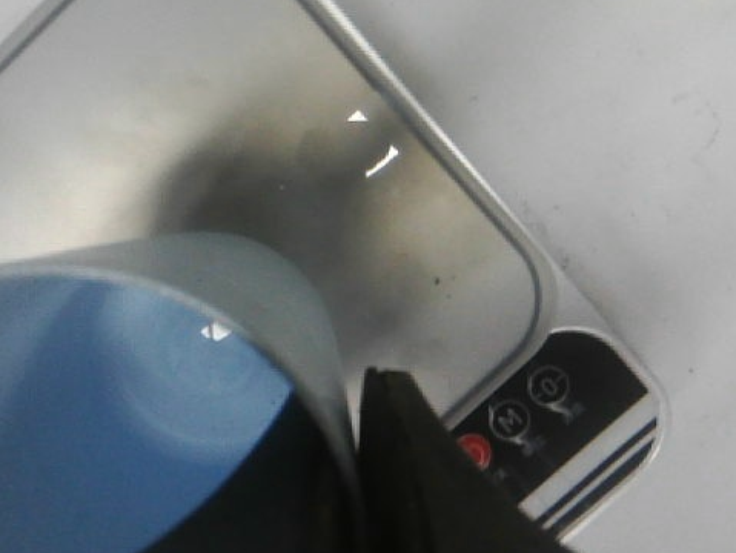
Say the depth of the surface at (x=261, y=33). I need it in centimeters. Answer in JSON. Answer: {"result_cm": 17.9}
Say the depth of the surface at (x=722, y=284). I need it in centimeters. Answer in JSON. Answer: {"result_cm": 23.1}
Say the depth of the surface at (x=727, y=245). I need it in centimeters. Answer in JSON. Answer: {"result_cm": 22.9}
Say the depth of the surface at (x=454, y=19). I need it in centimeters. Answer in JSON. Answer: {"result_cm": 21.5}
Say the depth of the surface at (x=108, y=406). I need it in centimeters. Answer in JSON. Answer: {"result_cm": 17.8}
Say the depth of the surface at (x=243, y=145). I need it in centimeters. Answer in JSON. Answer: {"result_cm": 18.3}
